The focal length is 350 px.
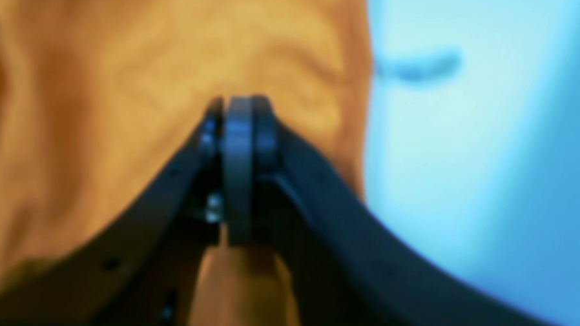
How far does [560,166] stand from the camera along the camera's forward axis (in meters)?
0.135

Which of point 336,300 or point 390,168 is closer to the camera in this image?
point 336,300

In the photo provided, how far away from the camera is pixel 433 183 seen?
5.28 inches

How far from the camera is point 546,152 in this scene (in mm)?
135

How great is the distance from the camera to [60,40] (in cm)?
12.9

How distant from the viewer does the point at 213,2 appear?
5.29 inches

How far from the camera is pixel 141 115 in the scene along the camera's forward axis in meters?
0.129

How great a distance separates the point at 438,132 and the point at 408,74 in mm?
23

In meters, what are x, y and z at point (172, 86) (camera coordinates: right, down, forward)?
(-0.046, -0.030, 0.133)

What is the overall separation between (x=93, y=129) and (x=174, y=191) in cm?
7.4

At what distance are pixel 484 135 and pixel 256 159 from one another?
0.090 metres

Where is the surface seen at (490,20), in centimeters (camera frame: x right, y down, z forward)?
(7.2, -5.2, 13.6)

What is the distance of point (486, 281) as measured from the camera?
0.134m

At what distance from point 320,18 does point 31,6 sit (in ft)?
0.383

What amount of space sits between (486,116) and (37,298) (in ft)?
0.465

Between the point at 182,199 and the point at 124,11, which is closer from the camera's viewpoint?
the point at 182,199

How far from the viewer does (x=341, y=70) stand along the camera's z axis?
134 mm

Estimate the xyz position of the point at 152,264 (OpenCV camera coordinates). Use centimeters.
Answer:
(-2.4, 1.7, 6.0)

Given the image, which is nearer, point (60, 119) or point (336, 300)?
point (336, 300)

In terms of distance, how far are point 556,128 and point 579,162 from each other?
0.046ft

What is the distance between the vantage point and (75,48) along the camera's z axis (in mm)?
130
